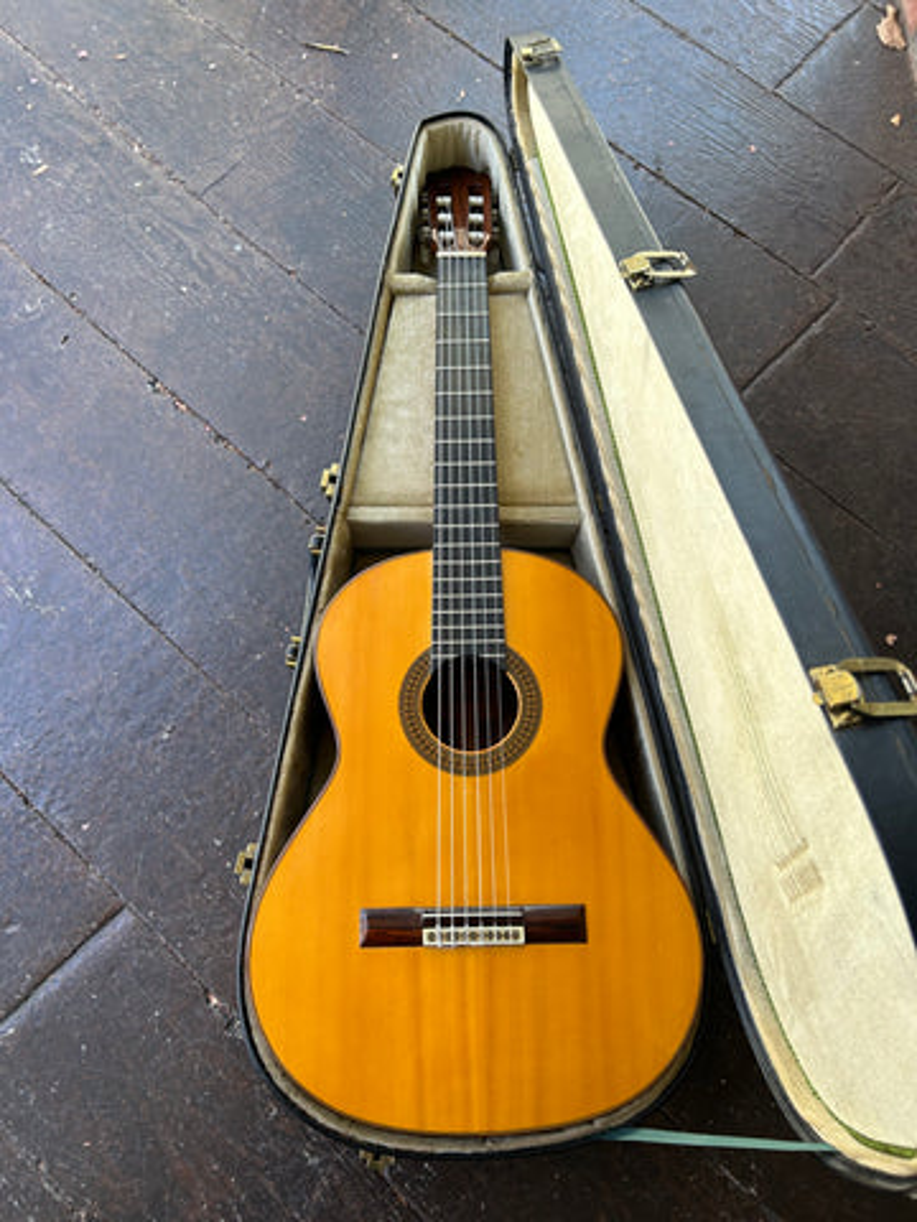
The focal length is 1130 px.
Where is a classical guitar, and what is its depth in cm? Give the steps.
Location: (475, 821)
Edges: (459, 171), (497, 1149)
Size in pixels = sqrt((497 - 459)^2 + (1149 - 171)^2) = 979 px
Real size: about 85.4 cm
Depth = focal length * real size / size in pixels = 1130 * 85.4 / 979 = 98.6 cm
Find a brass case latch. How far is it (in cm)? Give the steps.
Location: (655, 268)
Edges: (622, 271), (694, 266)
Size in pixels = sqrt((694 - 622)^2 + (271 - 266)^2) = 72 px
Real size: about 6.5 cm
Depth = focal length * real size / size in pixels = 1130 * 6.5 / 72 = 102.0 cm
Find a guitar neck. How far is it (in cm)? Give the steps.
Location: (464, 472)
Edges: (459, 253), (469, 655)
Size in pixels = sqrt((469 - 459)^2 + (655 - 253)^2) = 402 px
Real size: about 40.1 cm
Depth = focal length * real size / size in pixels = 1130 * 40.1 / 402 = 112.7 cm
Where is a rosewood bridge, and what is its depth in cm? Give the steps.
Location: (472, 925)
Edges: (360, 930), (584, 922)
Size in pixels = sqrt((584 - 360)^2 + (930 - 922)^2) = 224 px
Real size: about 19.1 cm
Depth = focal length * real size / size in pixels = 1130 * 19.1 / 224 = 96.4 cm
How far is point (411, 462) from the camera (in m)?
1.192
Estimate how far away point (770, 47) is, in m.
1.599
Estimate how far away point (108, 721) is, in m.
1.279
